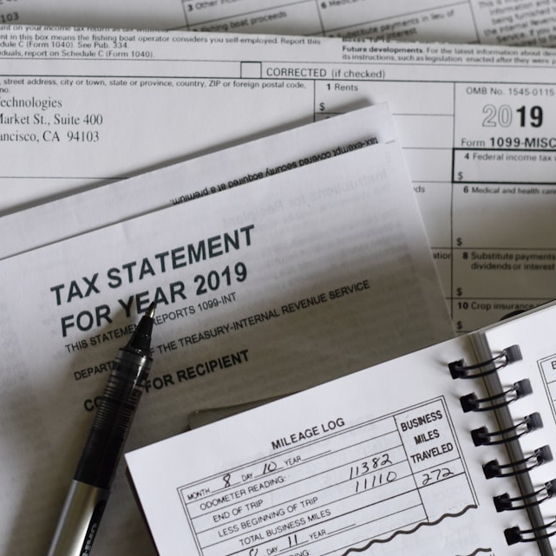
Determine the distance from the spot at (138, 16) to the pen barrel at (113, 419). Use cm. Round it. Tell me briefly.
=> As the crow flies, the spot at (138, 16) to the pen barrel at (113, 419) is 12 cm.
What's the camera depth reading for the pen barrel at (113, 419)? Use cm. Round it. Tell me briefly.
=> The estimated depth of the pen barrel at (113, 419) from the camera is 27 cm.
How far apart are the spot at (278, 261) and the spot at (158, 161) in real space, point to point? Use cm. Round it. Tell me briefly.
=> Measured in 3D, the distance from the spot at (278, 261) to the spot at (158, 161) is 4 cm.
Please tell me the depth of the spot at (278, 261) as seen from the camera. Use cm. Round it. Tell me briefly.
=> The spot at (278, 261) is at a depth of 28 cm.
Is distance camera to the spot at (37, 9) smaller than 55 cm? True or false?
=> true
